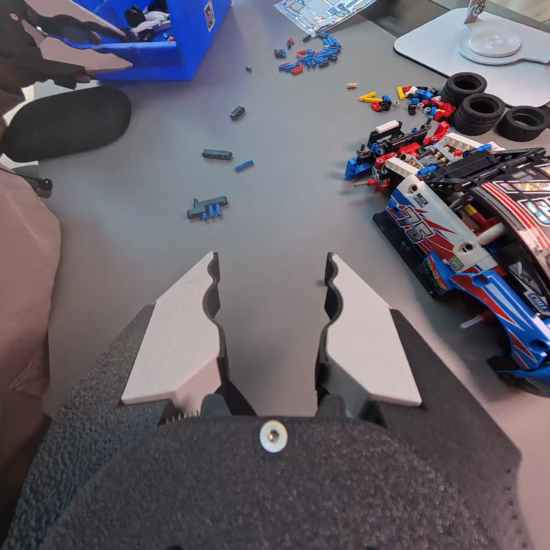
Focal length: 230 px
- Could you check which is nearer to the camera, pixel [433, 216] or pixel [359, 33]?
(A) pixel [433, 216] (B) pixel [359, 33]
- (A) pixel [433, 216]
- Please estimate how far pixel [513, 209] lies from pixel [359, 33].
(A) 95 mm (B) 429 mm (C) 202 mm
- (B) 429 mm
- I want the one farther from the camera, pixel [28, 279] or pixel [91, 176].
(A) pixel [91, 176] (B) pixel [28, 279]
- (A) pixel [91, 176]
